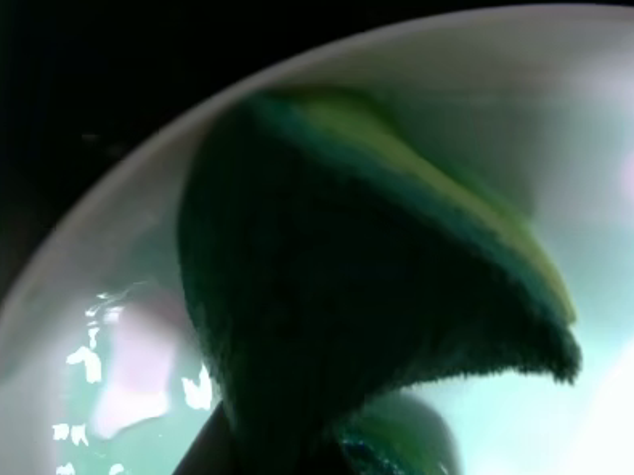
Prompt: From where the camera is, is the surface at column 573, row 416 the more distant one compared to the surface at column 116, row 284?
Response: yep

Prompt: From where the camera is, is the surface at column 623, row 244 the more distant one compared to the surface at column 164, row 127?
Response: yep

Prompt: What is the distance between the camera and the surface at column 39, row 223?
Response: 94 mm

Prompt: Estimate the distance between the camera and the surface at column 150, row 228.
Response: 98 mm

